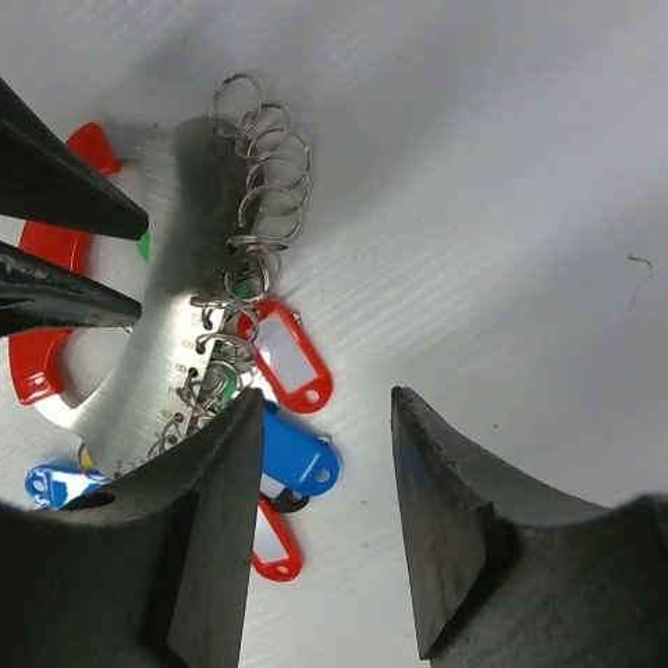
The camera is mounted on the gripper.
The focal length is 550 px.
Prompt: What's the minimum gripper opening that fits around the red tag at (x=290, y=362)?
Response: about 0.023 meters

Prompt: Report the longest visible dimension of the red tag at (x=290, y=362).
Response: about 0.044 meters

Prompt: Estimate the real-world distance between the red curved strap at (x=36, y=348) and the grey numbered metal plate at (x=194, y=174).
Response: about 0.097 meters

